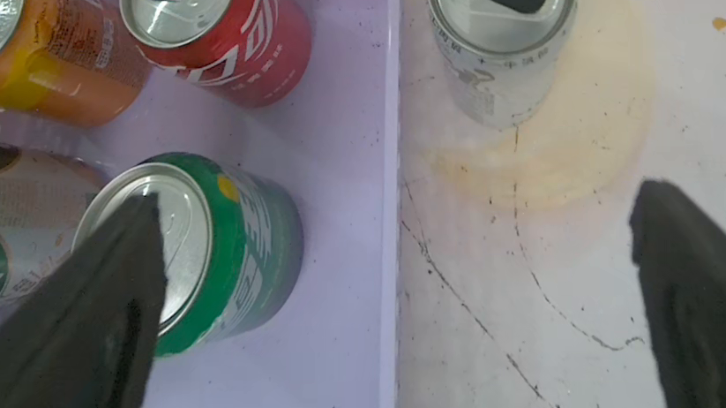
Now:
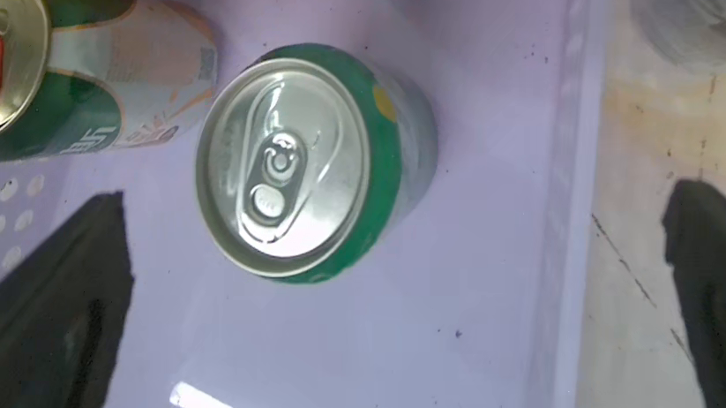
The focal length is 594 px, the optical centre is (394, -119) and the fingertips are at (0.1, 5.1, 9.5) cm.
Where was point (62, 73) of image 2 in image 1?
out of view
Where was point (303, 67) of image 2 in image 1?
[157, 169]
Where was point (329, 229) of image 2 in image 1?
[179, 301]
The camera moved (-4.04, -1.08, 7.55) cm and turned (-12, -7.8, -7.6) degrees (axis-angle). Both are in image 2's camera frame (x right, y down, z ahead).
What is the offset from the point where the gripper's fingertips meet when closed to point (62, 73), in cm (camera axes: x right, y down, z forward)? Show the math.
Same point in image 1: out of view, so can't triangulate
Estimated depth ~ 20.6 cm
Right of the camera ~ -11.5 cm
Down from the camera ~ 6.2 cm
From the fingertips = (right, down, depth) - fingertips = (-11.5, 6.2, 20.6) - (0.1, 5.1, 9.5) = (-11.6, 1.1, 11.1) cm
Between the fingers? no
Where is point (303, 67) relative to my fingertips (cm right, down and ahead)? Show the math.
Same point in image 1: (157, 169)
Lens distortion: small, but non-square pixels can throw off triangulation
Estimated depth ~ 18.3 cm
Right of the camera ~ -2.8 cm
Down from the camera ~ 5.3 cm
From the fingertips = (right, down, depth) - fingertips = (-2.8, 5.3, 18.3) - (0.1, 5.1, 9.5) = (-2.9, 0.2, 8.8) cm
Between the fingers? no
